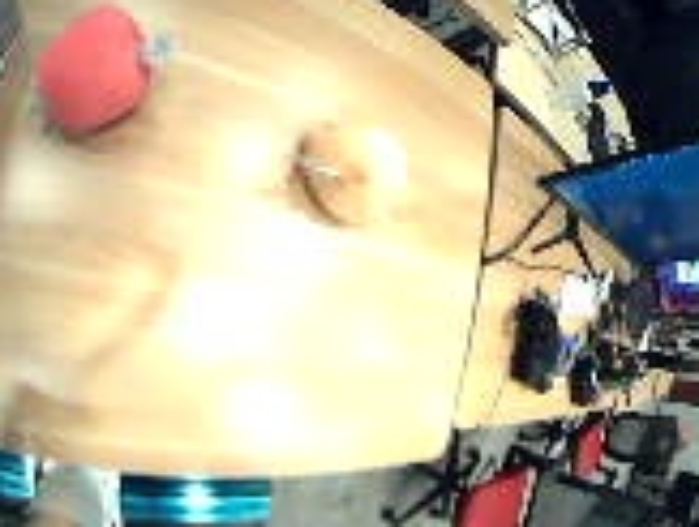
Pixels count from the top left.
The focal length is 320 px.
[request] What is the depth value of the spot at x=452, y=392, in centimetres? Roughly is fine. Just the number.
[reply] 51
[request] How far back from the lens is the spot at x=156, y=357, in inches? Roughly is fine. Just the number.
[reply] 12
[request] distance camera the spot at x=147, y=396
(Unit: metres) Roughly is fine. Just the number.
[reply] 0.30
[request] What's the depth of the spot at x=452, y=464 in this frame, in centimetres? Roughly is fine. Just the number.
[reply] 92
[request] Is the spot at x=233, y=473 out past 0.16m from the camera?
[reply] yes
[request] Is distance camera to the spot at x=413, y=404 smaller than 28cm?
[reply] no
